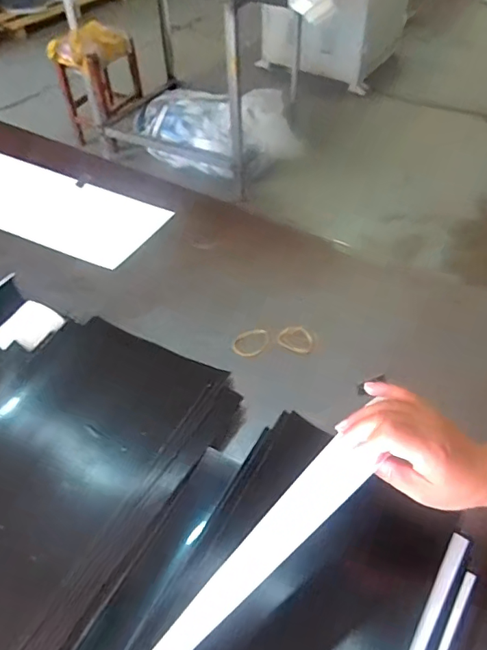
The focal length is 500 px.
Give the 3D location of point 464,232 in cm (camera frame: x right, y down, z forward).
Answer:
(88.5, -36.4, 190.0)

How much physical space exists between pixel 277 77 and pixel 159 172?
867mm

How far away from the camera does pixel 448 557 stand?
480 millimetres

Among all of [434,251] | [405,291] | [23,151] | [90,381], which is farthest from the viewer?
[434,251]

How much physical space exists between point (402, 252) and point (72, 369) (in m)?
1.65

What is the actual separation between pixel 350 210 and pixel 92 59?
1191 millimetres

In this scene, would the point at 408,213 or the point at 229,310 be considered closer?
the point at 229,310

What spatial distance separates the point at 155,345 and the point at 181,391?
0.08 m

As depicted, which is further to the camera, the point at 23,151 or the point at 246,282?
the point at 23,151

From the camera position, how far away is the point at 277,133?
2.05m

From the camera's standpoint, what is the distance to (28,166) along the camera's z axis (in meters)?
0.96

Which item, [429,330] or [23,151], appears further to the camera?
[23,151]

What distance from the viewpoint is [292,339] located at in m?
0.68

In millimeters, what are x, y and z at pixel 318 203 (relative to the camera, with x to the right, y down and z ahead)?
(344, -535, 2193)

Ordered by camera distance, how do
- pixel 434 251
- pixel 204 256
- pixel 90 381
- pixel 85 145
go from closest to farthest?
pixel 90 381
pixel 204 256
pixel 434 251
pixel 85 145

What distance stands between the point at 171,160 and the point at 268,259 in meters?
1.55

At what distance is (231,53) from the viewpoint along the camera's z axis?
1768 mm

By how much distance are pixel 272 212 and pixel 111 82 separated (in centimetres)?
90.7

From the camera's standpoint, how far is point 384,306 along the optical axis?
0.72 metres

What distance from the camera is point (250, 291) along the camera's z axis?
755 millimetres

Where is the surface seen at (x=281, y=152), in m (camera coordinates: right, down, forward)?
(0.168, -0.719, 2.099)

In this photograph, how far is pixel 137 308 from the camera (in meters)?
0.72

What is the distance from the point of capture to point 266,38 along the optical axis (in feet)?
8.30
